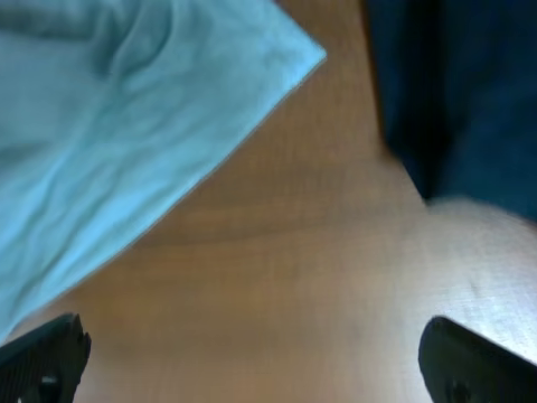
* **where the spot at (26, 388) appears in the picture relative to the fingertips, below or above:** below
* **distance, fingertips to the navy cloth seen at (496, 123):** 125 millimetres
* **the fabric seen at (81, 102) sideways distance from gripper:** left: 95 millimetres
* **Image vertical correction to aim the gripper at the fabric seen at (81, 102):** up
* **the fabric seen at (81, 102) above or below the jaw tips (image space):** above
